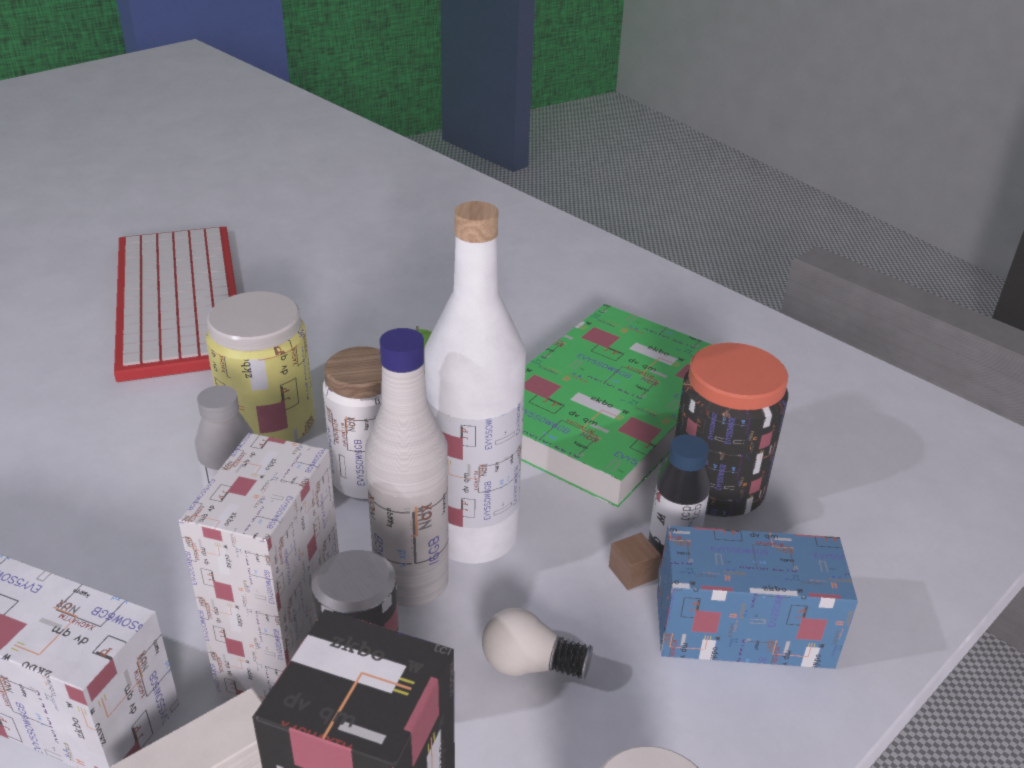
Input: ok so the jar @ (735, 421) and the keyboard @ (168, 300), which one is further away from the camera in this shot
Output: The keyboard.
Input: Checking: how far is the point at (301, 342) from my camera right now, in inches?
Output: 35.6 inches.
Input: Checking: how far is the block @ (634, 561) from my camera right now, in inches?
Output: 31.5 inches.
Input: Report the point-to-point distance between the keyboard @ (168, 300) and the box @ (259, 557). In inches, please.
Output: 23.1 inches.
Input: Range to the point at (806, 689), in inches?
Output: 29.1 inches.
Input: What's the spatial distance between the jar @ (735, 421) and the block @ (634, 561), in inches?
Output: 5.5 inches.
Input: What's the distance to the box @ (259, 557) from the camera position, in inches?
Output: 24.4 inches.
